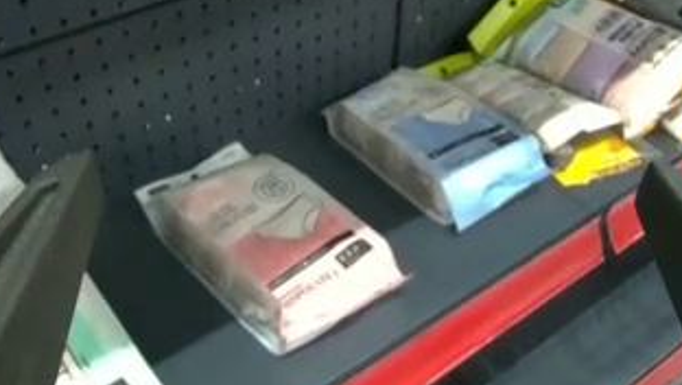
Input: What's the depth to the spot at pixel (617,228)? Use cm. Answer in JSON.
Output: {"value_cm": 67.5}
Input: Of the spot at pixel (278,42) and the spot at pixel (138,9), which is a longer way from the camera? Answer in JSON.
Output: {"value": "spot at pixel (278,42)"}
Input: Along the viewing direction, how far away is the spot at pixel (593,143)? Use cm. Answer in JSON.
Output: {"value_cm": 71.4}
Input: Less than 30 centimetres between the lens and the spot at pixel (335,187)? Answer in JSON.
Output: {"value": false}
